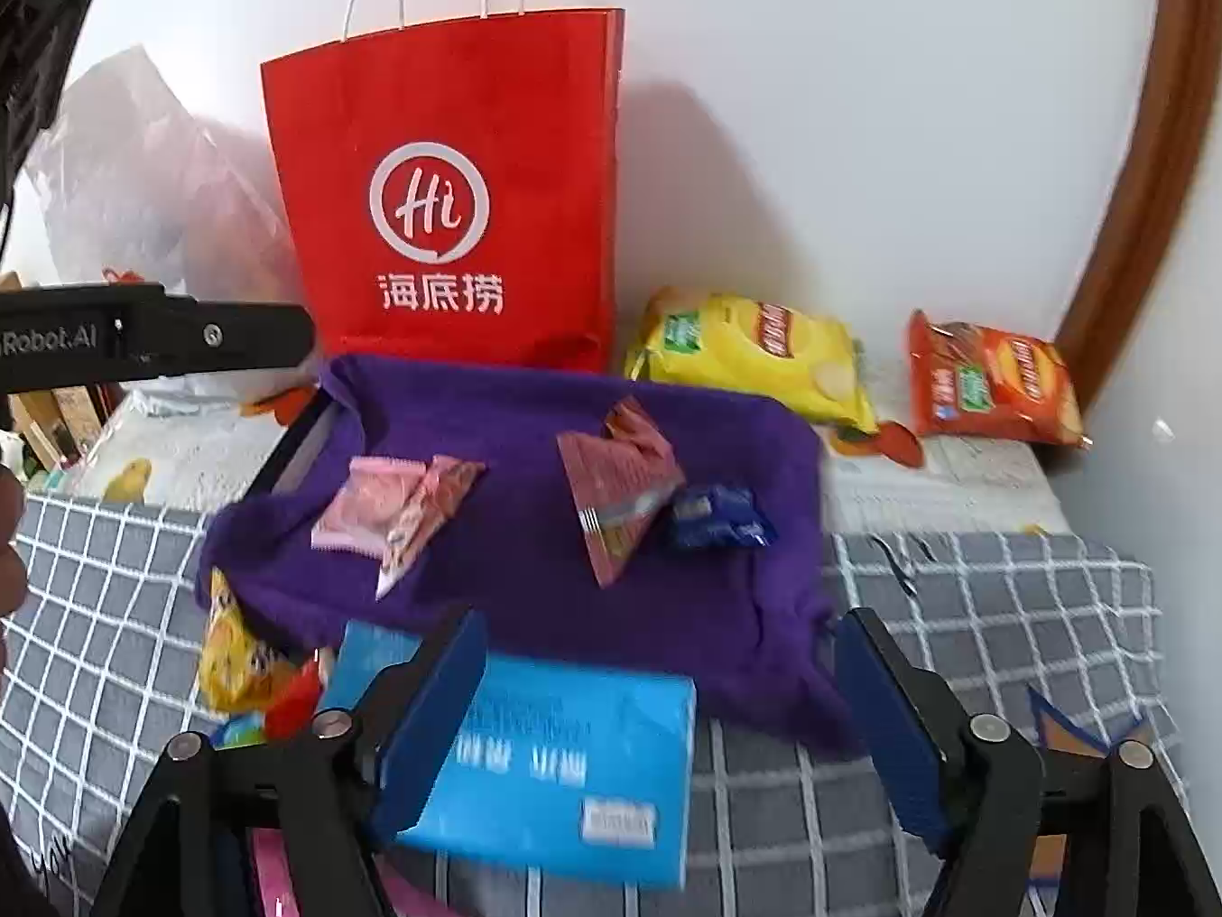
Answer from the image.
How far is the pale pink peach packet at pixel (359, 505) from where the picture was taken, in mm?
289 mm
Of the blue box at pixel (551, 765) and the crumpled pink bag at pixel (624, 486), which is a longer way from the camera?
The crumpled pink bag
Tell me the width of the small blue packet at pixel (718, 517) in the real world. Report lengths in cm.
5.3 cm
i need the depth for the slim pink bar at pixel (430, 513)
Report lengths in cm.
29.3 cm
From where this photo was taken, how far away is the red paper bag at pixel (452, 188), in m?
0.287 m
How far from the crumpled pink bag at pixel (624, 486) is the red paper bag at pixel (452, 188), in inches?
8.1 in
